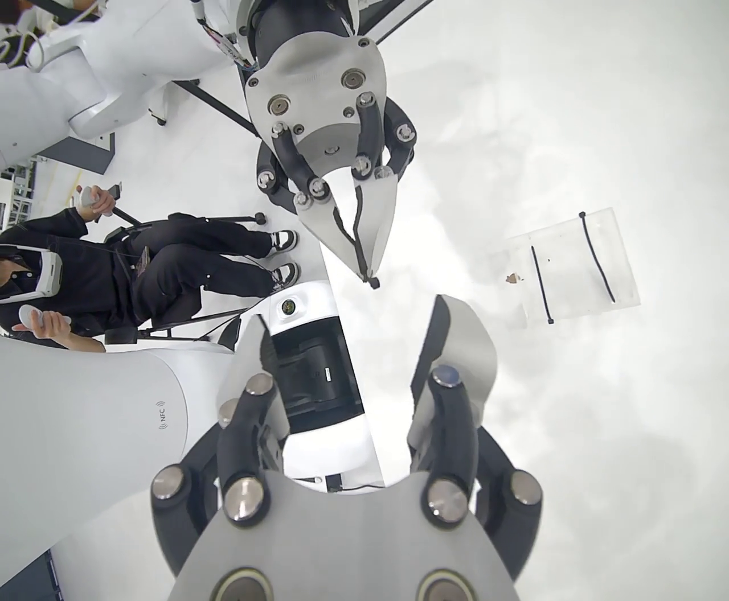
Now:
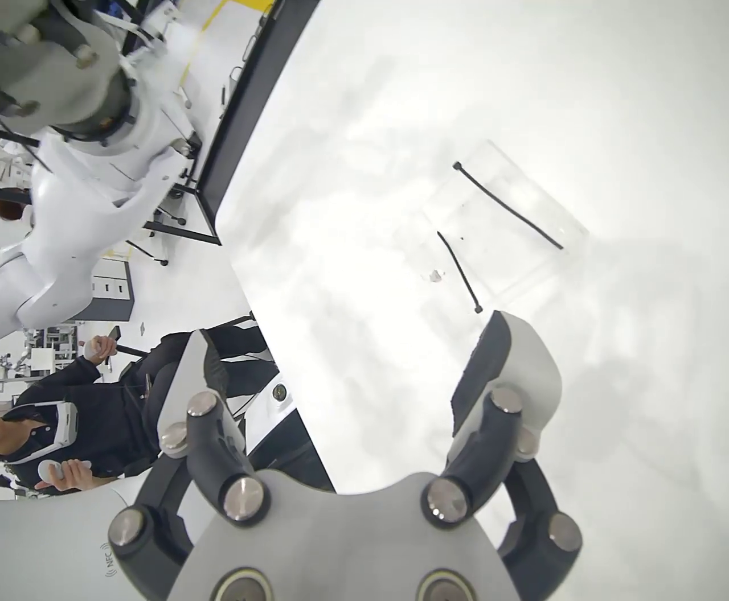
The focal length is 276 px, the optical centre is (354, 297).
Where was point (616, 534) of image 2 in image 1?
[567, 477]
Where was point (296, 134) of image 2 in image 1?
[421, 84]
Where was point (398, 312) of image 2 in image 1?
[470, 293]
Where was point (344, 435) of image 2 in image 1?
[385, 366]
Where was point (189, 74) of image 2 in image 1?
out of view
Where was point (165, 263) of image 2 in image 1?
[162, 122]
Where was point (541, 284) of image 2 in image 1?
[590, 317]
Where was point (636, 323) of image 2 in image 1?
[636, 364]
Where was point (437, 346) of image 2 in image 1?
[492, 329]
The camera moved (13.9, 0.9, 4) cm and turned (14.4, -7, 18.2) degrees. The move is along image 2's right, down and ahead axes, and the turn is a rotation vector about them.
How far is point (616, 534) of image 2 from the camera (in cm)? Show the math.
Match in image 1: (567, 477)
Lens distortion: too large to triangulate
Depth by eye ≈ 15.2 cm
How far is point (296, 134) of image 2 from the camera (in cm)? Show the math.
Match in image 1: (421, 84)
Lens distortion: too large to triangulate
Depth by eye ≈ 37.8 cm
